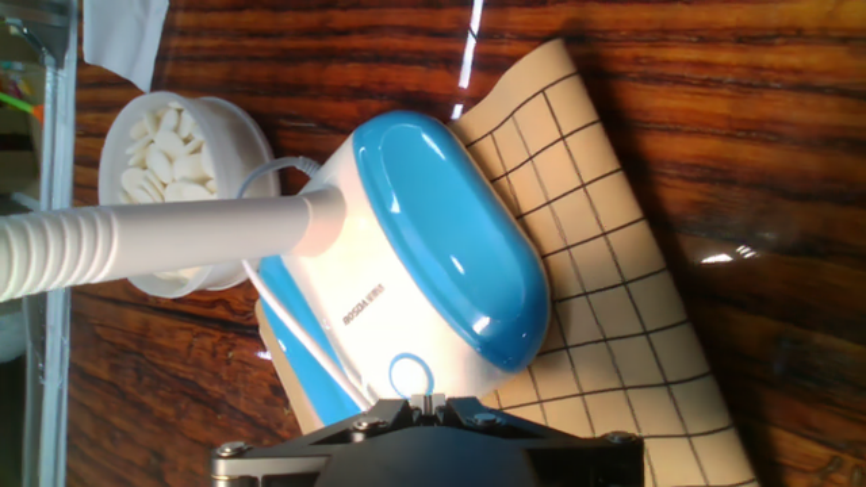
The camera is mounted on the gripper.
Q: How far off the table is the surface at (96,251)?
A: about 6 inches
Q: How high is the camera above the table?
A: about 11 inches
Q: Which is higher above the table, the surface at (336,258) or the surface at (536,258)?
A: the surface at (336,258)
